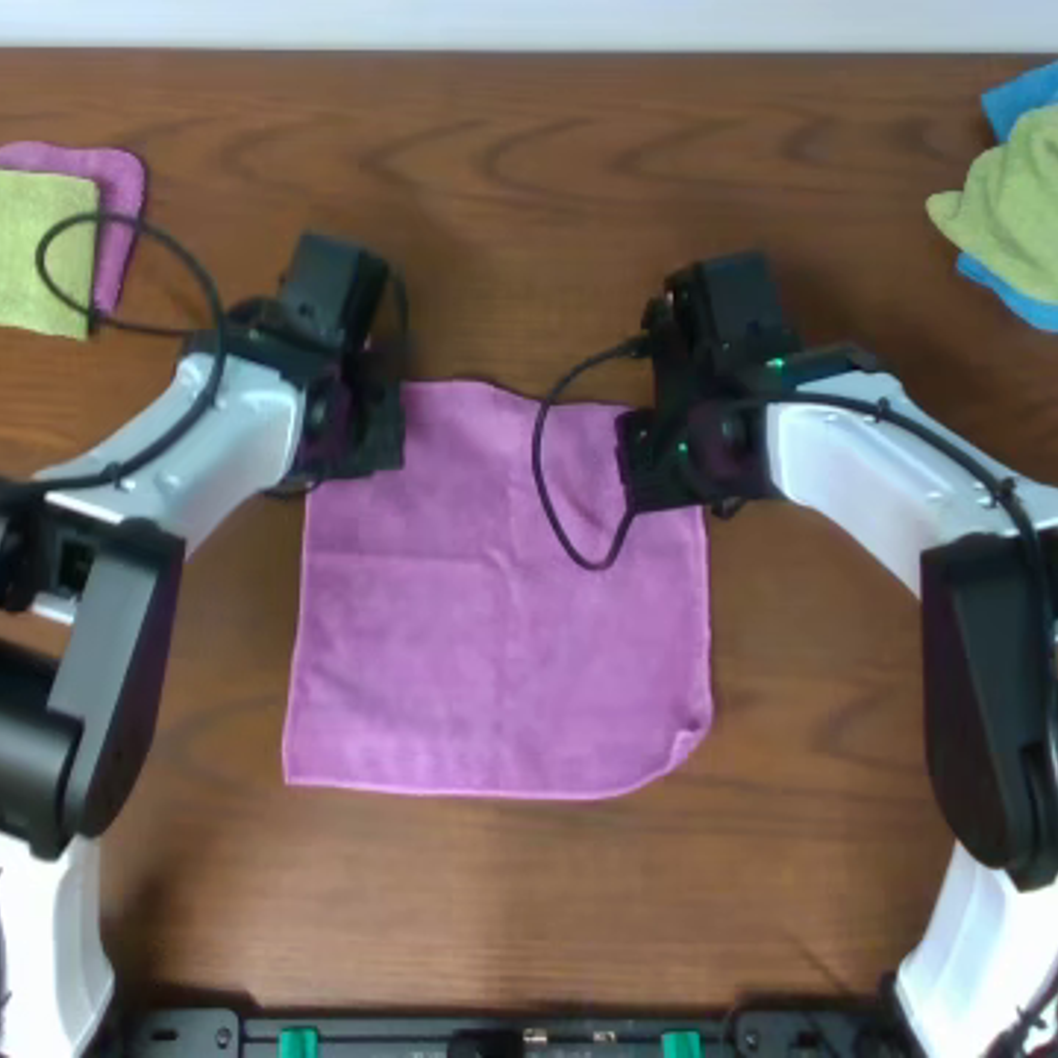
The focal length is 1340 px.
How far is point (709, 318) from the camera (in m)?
0.766
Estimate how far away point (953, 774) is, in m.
0.526
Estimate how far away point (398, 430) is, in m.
0.864
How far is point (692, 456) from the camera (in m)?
0.817
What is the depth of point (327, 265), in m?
0.748
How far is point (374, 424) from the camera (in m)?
0.867
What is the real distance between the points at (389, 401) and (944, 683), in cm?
44.4
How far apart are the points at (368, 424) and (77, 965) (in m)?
0.376
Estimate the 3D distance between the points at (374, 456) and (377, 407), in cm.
3.2
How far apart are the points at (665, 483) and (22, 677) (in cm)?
46.5
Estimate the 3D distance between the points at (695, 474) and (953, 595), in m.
0.345
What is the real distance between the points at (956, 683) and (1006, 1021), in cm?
22.5
